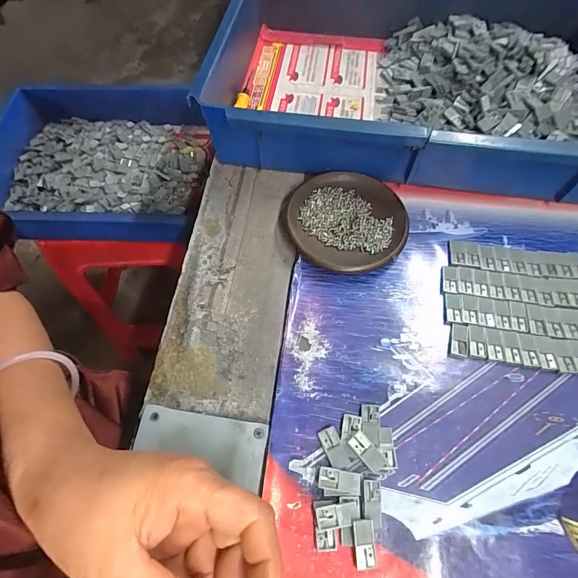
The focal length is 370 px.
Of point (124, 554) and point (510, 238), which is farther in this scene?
point (510, 238)

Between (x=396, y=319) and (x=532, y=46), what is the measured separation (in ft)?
1.192

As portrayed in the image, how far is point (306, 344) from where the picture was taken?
0.303 m

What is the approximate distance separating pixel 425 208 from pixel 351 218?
0.078m

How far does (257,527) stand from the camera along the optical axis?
6.64 inches

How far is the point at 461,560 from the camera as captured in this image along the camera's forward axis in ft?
0.778

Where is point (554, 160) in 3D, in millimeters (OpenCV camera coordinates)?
(224, -109, 310)

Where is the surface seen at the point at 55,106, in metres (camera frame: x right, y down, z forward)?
(-0.414, -0.323, 0.650)

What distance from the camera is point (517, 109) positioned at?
0.387 meters

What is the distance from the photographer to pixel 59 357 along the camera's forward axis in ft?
0.861

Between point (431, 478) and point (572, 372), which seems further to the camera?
point (572, 372)

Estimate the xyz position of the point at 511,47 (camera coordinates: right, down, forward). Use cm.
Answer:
(25.0, -27.1, 41.2)

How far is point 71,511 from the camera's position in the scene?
0.546ft

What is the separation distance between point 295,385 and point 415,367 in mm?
98

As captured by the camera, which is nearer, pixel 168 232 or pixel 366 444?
pixel 366 444

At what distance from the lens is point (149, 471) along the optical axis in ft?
0.578

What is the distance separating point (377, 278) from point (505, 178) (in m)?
0.156

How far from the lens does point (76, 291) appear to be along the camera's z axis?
2.321 feet

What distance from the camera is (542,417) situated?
27.8 centimetres

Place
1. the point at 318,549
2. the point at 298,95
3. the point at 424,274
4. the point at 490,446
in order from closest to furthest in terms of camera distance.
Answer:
the point at 318,549 → the point at 490,446 → the point at 424,274 → the point at 298,95

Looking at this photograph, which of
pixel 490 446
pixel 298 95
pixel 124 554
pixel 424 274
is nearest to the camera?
pixel 124 554

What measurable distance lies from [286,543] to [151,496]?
119 mm

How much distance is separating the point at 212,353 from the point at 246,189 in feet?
0.582
